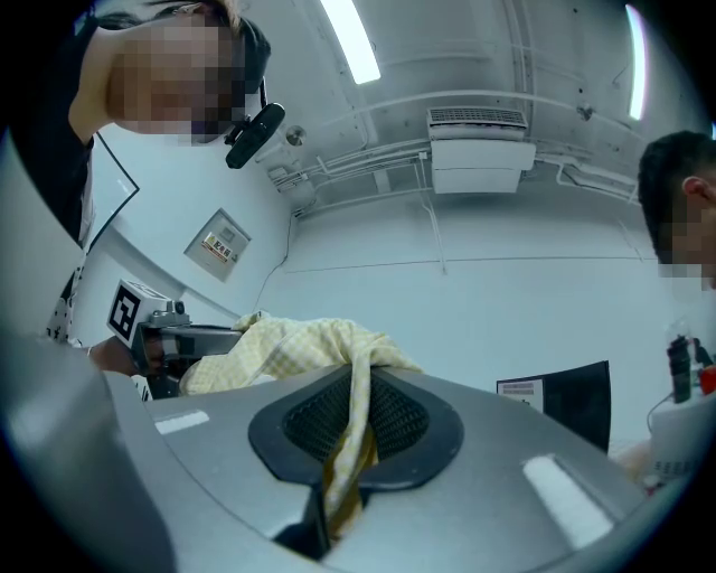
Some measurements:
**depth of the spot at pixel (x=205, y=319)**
1.15 metres

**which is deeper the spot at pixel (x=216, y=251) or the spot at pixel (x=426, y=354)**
the spot at pixel (x=216, y=251)

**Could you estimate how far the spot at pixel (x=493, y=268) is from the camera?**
1.10 metres

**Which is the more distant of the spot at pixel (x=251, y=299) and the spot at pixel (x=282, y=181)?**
the spot at pixel (x=282, y=181)

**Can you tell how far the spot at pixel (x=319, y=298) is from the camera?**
1.48 metres

